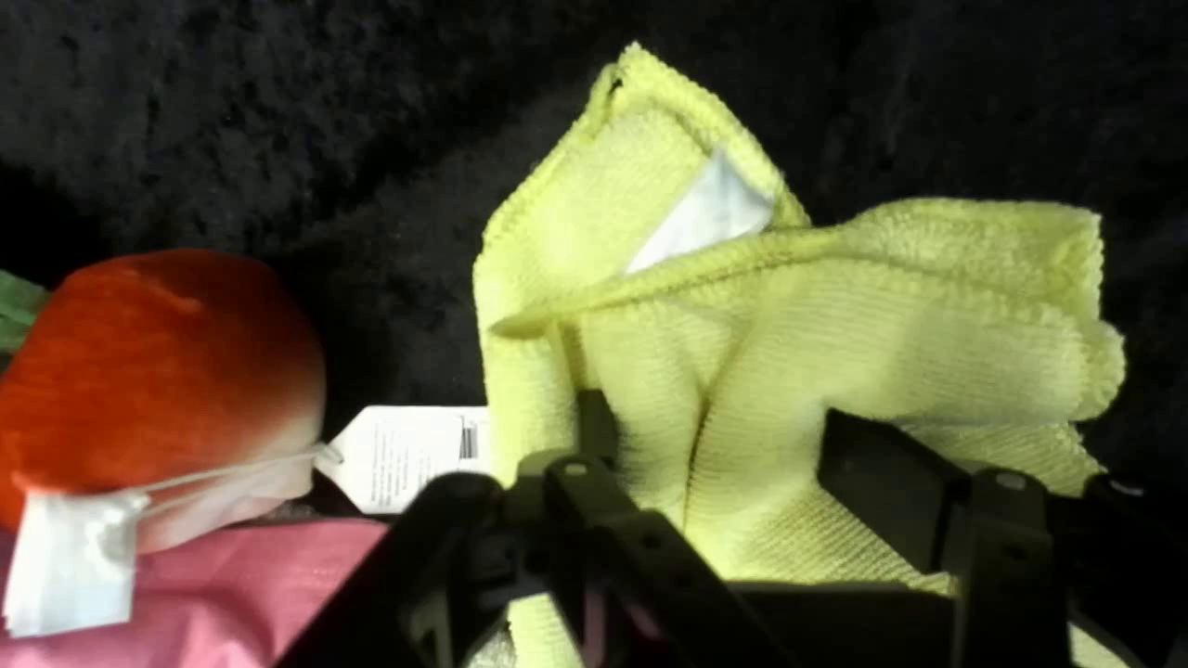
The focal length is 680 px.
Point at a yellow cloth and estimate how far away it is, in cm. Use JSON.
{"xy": [910, 316], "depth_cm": 13.0}
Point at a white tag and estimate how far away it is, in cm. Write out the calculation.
Location: (71, 571)
Edges: (63, 631), (85, 496)
Apparent span = √((85 - 63)² + (631 - 496)²) = 137 px
True span ≈ 2.7 cm
Depth = focal length × true span / apparent span = 680 × 2.7 / 137 = 13.4 cm
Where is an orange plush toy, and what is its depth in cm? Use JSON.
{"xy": [162, 381], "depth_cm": 14.8}
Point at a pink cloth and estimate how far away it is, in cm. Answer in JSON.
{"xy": [233, 590], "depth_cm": 17.9}
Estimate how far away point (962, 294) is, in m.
0.13
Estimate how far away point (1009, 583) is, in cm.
8.8
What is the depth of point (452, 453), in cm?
19.6
